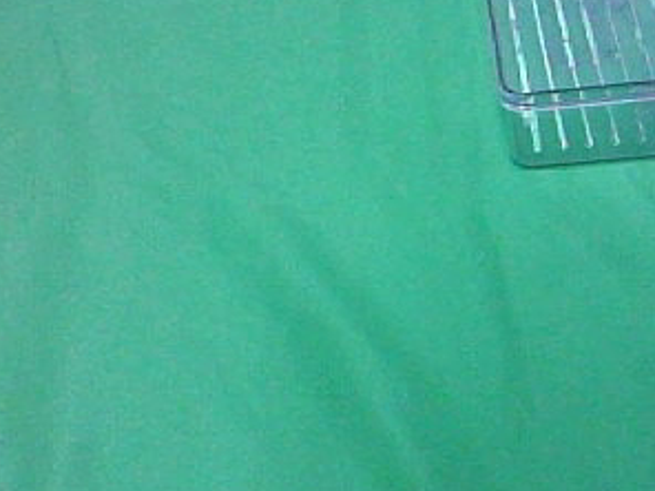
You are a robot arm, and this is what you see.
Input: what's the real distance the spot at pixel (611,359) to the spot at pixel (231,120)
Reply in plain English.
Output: The spot at pixel (231,120) lies at a distance from the spot at pixel (611,359) of about 19.6 centimetres.
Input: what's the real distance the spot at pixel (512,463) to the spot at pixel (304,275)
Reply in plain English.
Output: The spot at pixel (304,275) lies at a distance from the spot at pixel (512,463) of about 10.9 centimetres.
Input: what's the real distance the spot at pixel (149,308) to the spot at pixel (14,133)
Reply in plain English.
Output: The spot at pixel (14,133) lies at a distance from the spot at pixel (149,308) of about 12.0 centimetres.
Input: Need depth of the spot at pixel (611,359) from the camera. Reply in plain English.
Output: In this image, the depth of the spot at pixel (611,359) is roughly 39.5 centimetres.
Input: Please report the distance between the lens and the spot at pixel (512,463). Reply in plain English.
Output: In this image, the depth of the spot at pixel (512,463) is roughly 37.7 centimetres.
